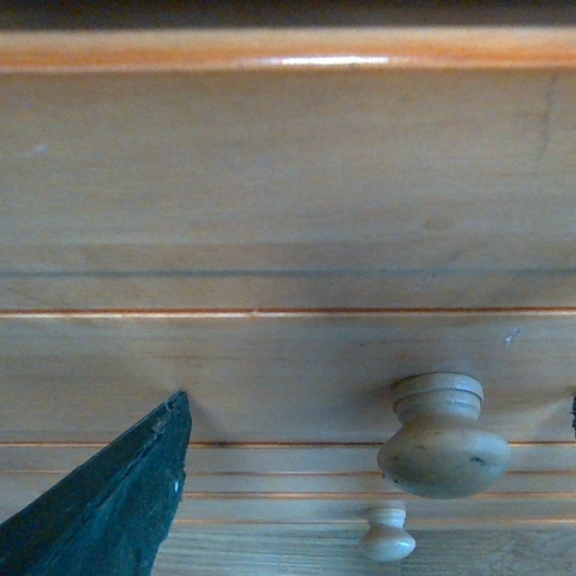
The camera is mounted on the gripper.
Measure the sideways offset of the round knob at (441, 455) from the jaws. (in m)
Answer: 0.010 to the right
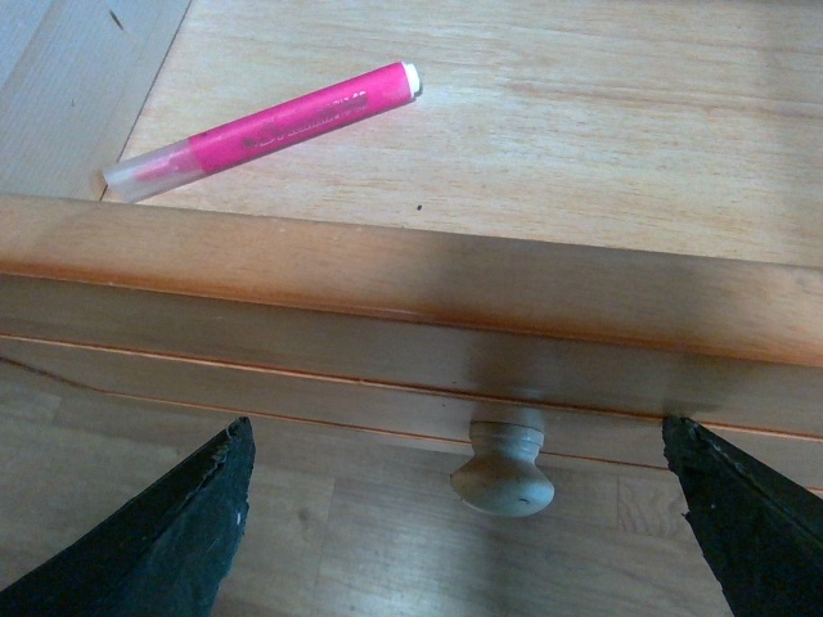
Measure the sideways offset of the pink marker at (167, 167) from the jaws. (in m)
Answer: 0.103 to the left
